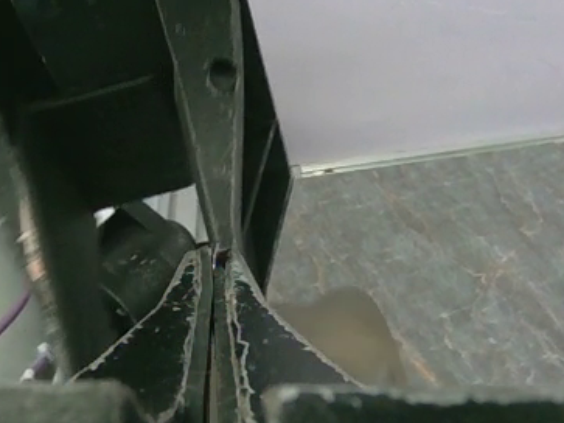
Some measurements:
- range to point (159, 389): 3.0 in.
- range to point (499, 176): 25.7 in.
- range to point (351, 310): 21.6 in.
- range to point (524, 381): 18.9 in.
